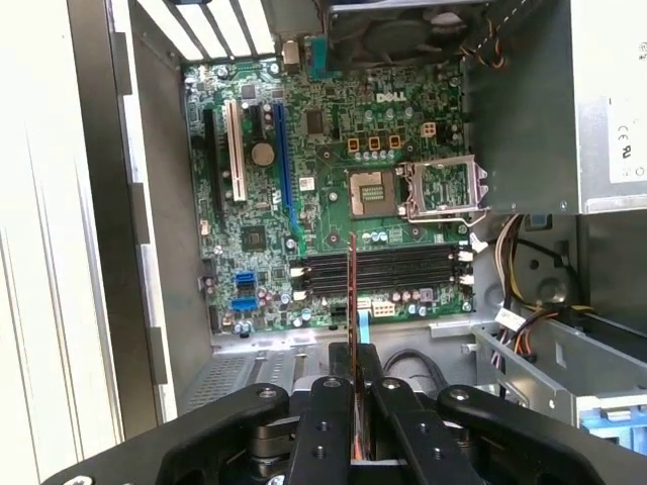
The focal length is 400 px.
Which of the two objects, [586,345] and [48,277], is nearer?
[586,345]

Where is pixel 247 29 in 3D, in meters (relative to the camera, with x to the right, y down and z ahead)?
(-0.058, -0.164, 0.299)

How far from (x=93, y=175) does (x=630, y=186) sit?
289 mm

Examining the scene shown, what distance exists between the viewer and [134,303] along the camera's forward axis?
0.208 m

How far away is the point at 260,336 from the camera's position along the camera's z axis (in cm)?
37.7

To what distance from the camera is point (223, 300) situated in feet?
1.197

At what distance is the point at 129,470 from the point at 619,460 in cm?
9.5

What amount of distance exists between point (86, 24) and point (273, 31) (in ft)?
0.479

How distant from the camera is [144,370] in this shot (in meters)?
0.211

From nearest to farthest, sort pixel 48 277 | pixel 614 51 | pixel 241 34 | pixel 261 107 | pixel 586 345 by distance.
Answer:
pixel 614 51 < pixel 586 345 < pixel 241 34 < pixel 261 107 < pixel 48 277

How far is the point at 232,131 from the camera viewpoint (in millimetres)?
340

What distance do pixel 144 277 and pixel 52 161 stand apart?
24.2 cm

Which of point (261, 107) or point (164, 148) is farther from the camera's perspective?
point (261, 107)

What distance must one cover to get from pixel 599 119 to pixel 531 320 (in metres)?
0.178

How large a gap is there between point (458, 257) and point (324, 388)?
10.68 inches

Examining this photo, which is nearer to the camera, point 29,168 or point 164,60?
point 164,60

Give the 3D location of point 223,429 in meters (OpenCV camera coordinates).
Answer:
(-0.024, 0.043, 0.094)

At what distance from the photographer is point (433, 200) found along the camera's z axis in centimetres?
36.1

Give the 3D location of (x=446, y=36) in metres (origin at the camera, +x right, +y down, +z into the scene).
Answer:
(0.080, -0.138, 0.260)

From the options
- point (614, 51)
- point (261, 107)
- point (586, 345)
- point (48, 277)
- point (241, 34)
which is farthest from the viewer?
point (48, 277)

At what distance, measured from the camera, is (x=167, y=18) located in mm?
272

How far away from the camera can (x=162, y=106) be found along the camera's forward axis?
307mm

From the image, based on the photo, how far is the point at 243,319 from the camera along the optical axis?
367 mm
